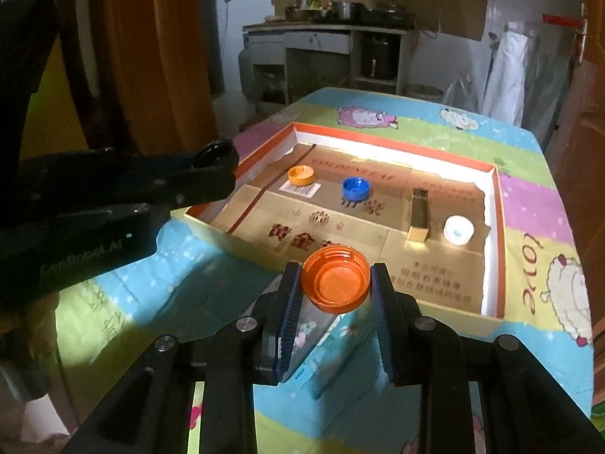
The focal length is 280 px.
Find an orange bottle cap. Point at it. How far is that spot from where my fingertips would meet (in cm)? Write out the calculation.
Where the fingertips would meet: at (340, 275), depth ≈ 12.9 cm
Orange bottle cap: at (336, 283), depth ≈ 12.1 cm
Ahead = object depth - fingertip depth = 12.1 - 12.9 = -0.8 cm
Right of the fingertips ≈ -0.2 cm
Down from the fingertips ≈ 0.2 cm
Straight-line distance = √(ahead² + right² + down²) = √((-0.8)² + (-0.2)² + 0.2²) = 0.8 cm
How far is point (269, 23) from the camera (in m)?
1.712
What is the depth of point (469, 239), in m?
0.252
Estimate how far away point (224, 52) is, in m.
2.492
